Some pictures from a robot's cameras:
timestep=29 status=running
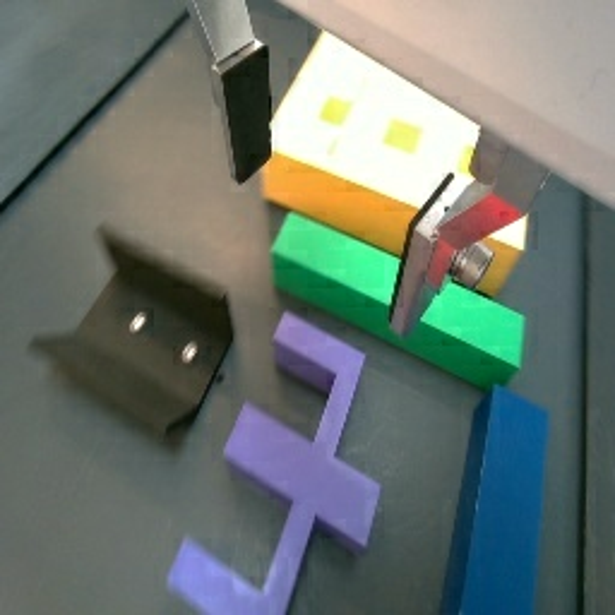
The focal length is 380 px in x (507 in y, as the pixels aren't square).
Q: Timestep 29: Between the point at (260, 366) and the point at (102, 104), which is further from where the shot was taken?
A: The point at (102, 104)
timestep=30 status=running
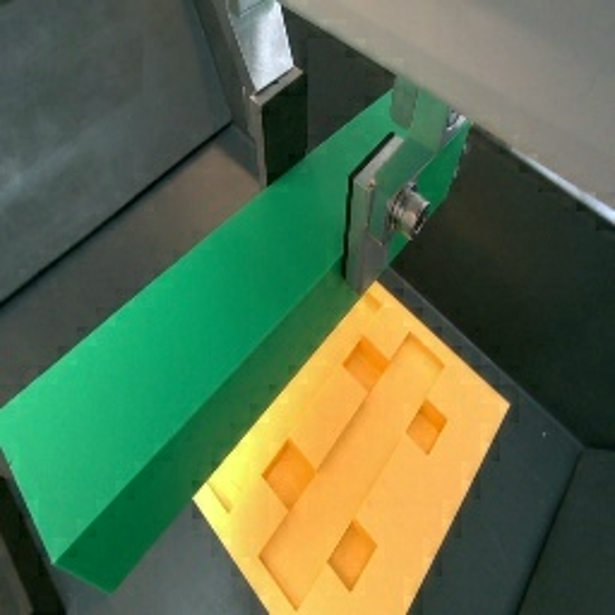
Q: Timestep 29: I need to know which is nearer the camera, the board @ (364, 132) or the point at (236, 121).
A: The point at (236, 121)
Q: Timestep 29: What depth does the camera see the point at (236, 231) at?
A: 14.3 in
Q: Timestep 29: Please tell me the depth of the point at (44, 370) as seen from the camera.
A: 11.7 in
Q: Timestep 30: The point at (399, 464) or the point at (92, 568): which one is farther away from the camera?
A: The point at (399, 464)
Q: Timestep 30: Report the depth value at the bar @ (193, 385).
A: 3.9 in
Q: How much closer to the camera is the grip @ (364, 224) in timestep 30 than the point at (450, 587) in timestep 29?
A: 4.6 in
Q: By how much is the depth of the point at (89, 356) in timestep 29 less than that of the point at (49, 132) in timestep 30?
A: 6.1 in
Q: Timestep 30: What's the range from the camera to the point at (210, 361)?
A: 4.0 in
